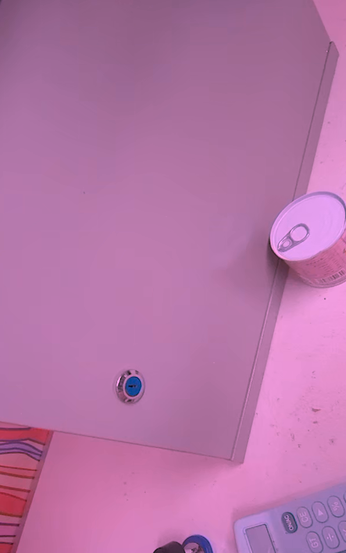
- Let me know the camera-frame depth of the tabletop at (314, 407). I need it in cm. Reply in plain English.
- Measured from the camera, the tabletop at (314, 407) is 36.6 centimeters away.
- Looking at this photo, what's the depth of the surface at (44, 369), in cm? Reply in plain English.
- The range from the camera to the surface at (44, 369) is 24.6 centimeters.
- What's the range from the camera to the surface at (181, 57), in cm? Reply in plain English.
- The surface at (181, 57) has a depth from the camera of 36.5 centimeters.
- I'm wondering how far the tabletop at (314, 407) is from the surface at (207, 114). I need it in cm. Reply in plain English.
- The straight-line distance between the surface at (207, 114) and the tabletop at (314, 407) is 28.3 centimeters.
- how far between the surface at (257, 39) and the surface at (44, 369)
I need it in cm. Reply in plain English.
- A string stretched from the surface at (257, 39) to the surface at (44, 369) would measure 37.8 centimeters.
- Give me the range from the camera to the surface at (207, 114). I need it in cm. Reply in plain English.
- The surface at (207, 114) lies at roughly 38.4 centimeters from the camera.
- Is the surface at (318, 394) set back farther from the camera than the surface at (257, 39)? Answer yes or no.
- no
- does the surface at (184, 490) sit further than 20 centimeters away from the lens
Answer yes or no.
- yes
